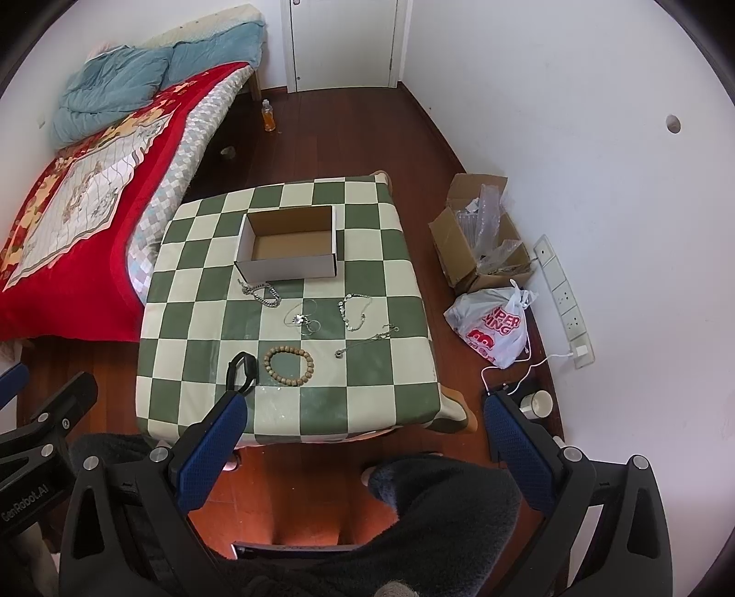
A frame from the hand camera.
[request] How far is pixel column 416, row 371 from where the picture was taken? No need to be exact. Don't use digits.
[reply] Eighteen inches
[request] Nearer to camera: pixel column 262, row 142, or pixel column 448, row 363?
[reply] Pixel column 448, row 363
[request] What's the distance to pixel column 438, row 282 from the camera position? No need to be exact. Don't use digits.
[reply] Forty-one inches
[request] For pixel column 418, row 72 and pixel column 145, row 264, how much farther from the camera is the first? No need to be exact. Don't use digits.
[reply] Thirty-seven inches
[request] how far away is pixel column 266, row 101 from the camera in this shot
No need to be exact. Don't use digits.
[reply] Fifty-one inches
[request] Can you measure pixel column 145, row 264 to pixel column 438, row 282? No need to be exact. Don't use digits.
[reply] Thirty-eight inches
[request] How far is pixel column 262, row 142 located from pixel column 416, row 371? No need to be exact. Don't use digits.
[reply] Sixty-five inches
